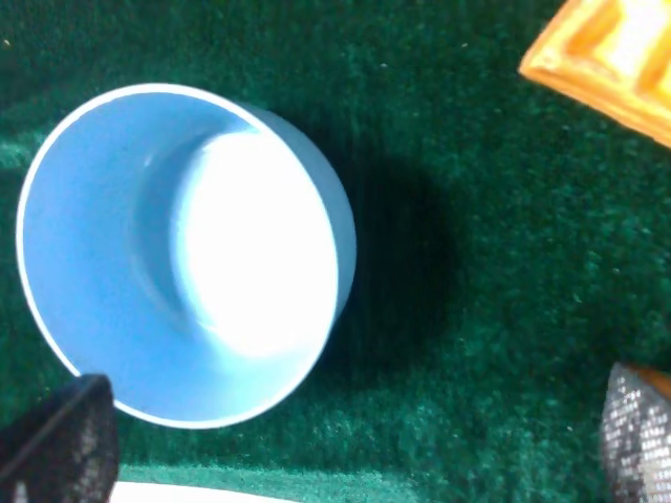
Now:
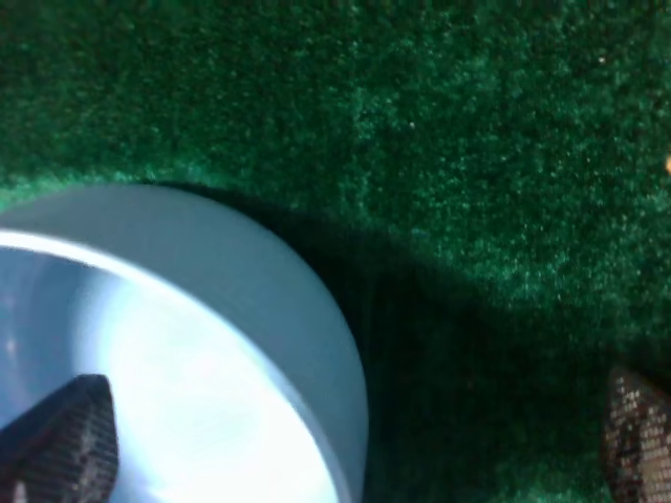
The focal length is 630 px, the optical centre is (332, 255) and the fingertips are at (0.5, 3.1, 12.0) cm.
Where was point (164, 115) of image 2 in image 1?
[237, 64]
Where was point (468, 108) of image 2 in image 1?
[415, 54]
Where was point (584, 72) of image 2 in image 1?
[480, 31]
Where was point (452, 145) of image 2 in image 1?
[406, 77]
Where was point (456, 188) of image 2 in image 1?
[410, 103]
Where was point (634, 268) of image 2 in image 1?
[521, 151]
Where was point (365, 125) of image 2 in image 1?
[355, 66]
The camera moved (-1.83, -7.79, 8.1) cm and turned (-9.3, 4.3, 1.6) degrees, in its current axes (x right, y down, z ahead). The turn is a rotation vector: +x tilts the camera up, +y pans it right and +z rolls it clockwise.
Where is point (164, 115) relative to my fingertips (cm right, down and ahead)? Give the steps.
Match in image 1: (237, 64)
Lens distortion: small
Corrected for the turn = (237, 64) rotated by (9.3, -4.3, -1.6) degrees = (173, -55)
Disparity in y = -55 - 115 = -170 px
Pixels from centre = -55 - 255 = -310 px
Depth = (focal length · move down - pixels from centre · move ahead) / disparity = (630 · (-7.79) - (-310) · 8.1) / (-170) = (-4907.7 - (-2511)) / (-170) = -2396.7 / (-170) = 14.1 cm
Right of the camera = (x - centre x) · depth / focal length = (164 - 332) · 14.1 / 630 = -3.8 cm
Down from the camera = (y - centre y) · depth / focal length = (115 - 255) · 14.1 / 630 = -3.1 cm
Offset = (right, down, depth) - fingertips = (-3.8, -3.1, 14.1) - (0.5, 3.1, 12.0) = (-4.3, -6.2, 2.1) cm
Between the fingers? no
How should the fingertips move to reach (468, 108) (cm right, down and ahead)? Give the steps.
Match in image 1: (415, 54)
Lens distortion: small
Corrected for the turn = (415, 54) rotated by (9.3, -4.3, -1.6) degrees = (364, -66)
Disparity in y = -66 - 108 = -174 px
Pixels from centre = -66 - 255 = -321 px
Depth = (focal length · move down - pixels from centre · move ahead) / disparity = (630 · (-7.79) - (-321) · 8.1) / (-174) = (-4907.7 - (-2600.1)) / (-174) = -2307.6 / (-174) = 13.3 cm
Right of the camera = (x - centre x) · depth / focal length = (468 - 332) · 13.3 / 630 = 2.9 cm
Down from the camera = (y - centre y) · depth / focal length = (108 - 255) · 13.3 / 630 = -3.1 cm
Offset = (right, down, depth) - fingertips = (2.9, -3.1, 13.3) - (0.5, 3.1, 12.0) = (2.4, -6.2, 1.3) cm
Between the fingers? no
